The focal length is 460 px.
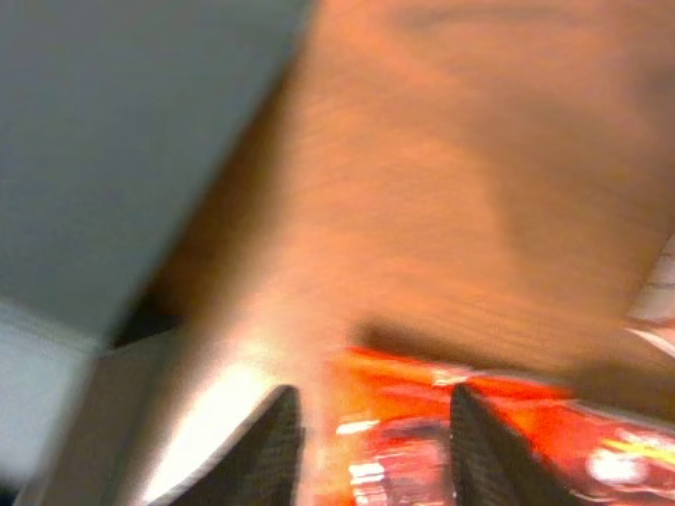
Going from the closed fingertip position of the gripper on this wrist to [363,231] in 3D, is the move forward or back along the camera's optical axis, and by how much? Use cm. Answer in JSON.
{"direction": "forward", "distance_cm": 13.7}

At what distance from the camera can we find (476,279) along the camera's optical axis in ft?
0.75

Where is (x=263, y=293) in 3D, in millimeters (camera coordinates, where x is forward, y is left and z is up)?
(235, 37, -20)

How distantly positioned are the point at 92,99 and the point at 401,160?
0.16 m

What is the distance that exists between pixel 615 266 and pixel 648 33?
123mm

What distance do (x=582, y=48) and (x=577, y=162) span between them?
2.34 inches

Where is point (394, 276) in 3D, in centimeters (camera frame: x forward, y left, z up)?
(23.1, -2.9, -1.2)

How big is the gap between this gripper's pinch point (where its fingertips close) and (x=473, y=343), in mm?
148

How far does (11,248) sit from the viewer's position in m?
0.24

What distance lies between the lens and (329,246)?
0.23 meters

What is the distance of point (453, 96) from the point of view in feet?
0.75

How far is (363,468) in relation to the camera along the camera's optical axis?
0.21 meters

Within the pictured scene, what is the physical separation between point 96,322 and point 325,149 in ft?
0.48

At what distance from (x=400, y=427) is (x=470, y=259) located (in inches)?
3.50

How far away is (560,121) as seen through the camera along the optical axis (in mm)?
226

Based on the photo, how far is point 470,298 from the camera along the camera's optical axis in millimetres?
228

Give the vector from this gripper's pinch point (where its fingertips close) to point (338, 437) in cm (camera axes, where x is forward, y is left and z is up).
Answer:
(13.2, 0.6, -5.7)

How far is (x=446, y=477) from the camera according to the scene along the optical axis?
0.20m

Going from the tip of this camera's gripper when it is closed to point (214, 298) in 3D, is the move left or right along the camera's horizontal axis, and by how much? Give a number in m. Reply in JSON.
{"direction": "left", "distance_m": 0.068}

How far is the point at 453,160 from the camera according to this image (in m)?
0.23

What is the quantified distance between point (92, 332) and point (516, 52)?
26.0 centimetres

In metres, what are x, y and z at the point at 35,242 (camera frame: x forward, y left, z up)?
(0.242, 0.153, 0.005)
